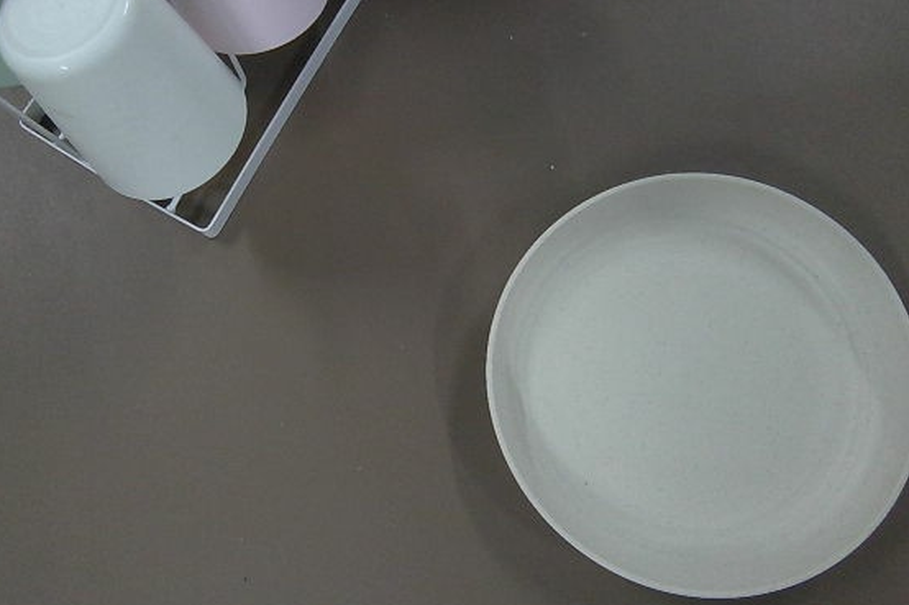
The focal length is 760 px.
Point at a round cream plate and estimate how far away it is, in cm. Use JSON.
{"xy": [701, 341], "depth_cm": 38.3}
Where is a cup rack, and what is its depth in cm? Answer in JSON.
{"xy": [200, 210], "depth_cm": 42.1}
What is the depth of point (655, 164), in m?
0.403
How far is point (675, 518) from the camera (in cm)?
36.7
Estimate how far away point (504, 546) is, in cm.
37.9
